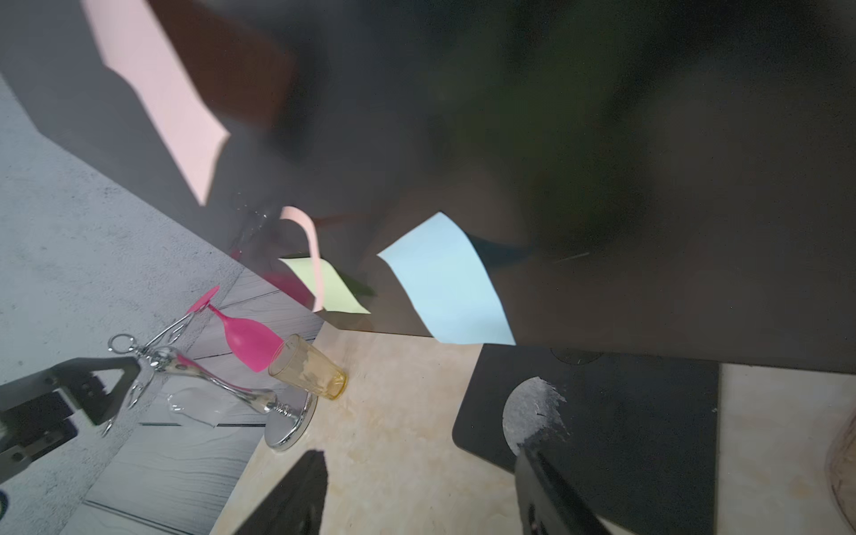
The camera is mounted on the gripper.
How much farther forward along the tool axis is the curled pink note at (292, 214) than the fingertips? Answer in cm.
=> approx. 12.3 cm
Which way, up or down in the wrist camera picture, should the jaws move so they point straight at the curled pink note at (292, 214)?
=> up
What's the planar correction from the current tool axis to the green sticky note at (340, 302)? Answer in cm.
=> left: 8.7 cm; down: 6.9 cm
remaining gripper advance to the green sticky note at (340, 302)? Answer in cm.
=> approx. 20.0 cm
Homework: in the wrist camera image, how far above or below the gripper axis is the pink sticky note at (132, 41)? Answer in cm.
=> up: 11.3 cm
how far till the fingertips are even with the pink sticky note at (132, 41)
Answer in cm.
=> approx. 8.4 cm
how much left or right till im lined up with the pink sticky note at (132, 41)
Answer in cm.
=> left: 11.8 cm
